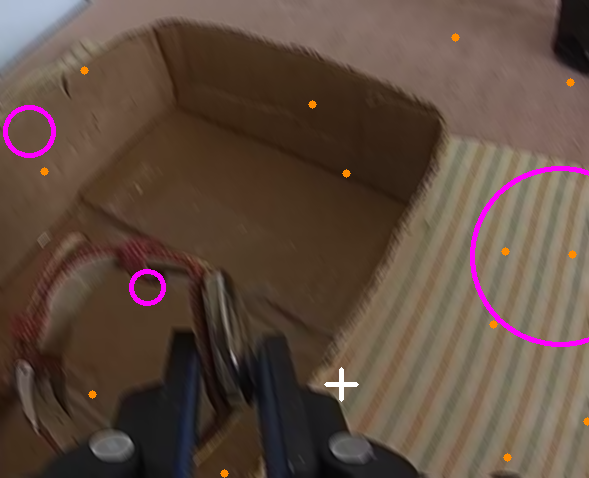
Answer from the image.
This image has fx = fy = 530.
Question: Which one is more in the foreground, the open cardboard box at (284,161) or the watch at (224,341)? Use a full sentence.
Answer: In this photo, of the open cardboard box at (284,161) and the watch at (224,341), the one closer to the camera is the watch.

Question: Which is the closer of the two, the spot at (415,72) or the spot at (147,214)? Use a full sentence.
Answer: Comparing the spot at (415,72) with the spot at (147,214), the nearer to the camera is the spot at (147,214).

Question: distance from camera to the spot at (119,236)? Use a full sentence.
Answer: The range from the camera to the spot at (119,236) is 24.6 cm.

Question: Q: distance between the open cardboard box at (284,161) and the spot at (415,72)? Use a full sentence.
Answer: The distance separating the open cardboard box at (284,161) and the spot at (415,72) is roughly 11.7 cm.

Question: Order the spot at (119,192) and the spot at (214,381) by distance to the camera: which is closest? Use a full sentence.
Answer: In the depth comparison of the spot at (119,192) and the spot at (214,381), the closer one is the spot at (214,381).

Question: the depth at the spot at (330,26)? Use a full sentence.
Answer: The distance between the lens and the spot at (330,26) is 35.1 cm.

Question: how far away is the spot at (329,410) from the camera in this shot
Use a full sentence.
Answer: The spot at (329,410) is at a depth of 9.7 cm.

